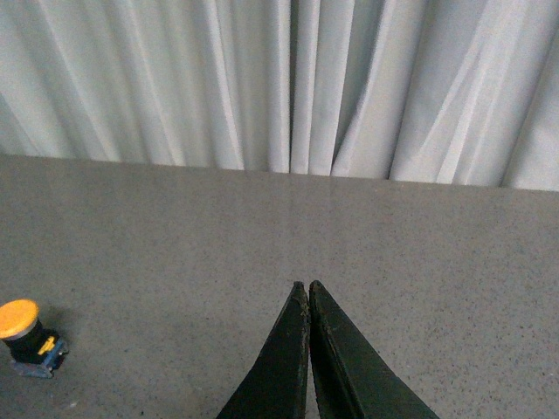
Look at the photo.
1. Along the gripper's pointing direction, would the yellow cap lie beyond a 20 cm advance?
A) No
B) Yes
A
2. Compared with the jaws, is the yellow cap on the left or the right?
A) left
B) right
A
